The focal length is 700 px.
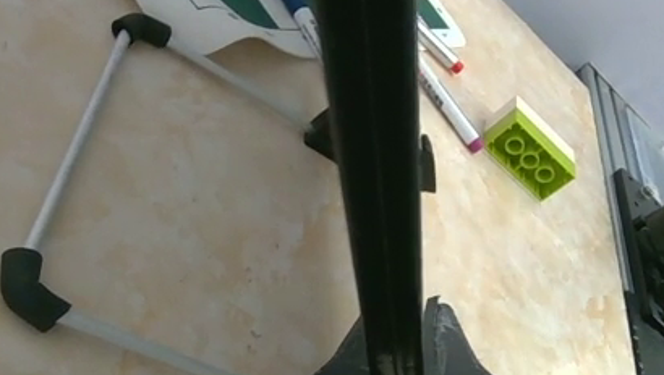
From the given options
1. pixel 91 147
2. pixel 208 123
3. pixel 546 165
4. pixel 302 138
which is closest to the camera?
pixel 91 147

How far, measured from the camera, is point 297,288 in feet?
0.947

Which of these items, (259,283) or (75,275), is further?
(259,283)

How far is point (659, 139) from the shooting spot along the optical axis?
85.7cm

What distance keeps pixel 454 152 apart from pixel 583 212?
6.29 inches

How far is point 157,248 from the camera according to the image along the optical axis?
0.837 feet

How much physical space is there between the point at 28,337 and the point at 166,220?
2.78 inches

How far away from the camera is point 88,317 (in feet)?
0.727

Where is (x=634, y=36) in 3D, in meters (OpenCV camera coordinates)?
(0.354, -0.177, 0.797)

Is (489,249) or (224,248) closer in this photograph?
(224,248)

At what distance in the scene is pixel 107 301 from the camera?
23.0 centimetres

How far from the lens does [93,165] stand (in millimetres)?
258

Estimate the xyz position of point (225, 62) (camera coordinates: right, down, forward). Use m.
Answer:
(-0.050, -0.060, 0.348)

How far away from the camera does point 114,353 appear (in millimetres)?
221

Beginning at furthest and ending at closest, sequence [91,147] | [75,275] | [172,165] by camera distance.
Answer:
[172,165]
[91,147]
[75,275]

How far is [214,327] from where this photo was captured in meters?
0.250

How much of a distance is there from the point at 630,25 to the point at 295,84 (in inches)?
22.36

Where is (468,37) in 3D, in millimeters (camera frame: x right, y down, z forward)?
(119, -128, 600)

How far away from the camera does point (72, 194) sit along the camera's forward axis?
24.6 cm

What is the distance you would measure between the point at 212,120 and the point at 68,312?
121mm

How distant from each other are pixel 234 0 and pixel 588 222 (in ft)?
1.073

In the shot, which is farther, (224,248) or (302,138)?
(302,138)

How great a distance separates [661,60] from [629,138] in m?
0.120
